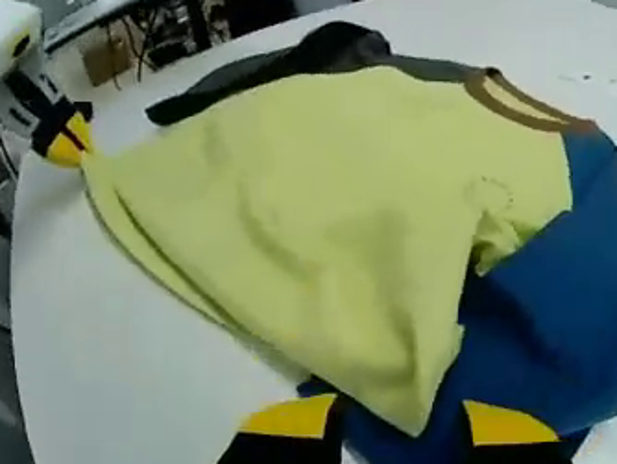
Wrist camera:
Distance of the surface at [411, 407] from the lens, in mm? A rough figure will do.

~137 mm

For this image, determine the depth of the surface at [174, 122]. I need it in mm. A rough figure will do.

~383 mm

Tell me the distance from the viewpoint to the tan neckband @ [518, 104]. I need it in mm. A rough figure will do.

~297 mm

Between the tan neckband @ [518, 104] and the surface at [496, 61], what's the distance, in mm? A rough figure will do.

~120 mm

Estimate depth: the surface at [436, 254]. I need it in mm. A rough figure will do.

~179 mm

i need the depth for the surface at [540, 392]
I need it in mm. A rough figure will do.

~131 mm

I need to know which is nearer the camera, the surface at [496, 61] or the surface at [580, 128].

the surface at [580, 128]

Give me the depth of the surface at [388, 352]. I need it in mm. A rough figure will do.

~157 mm

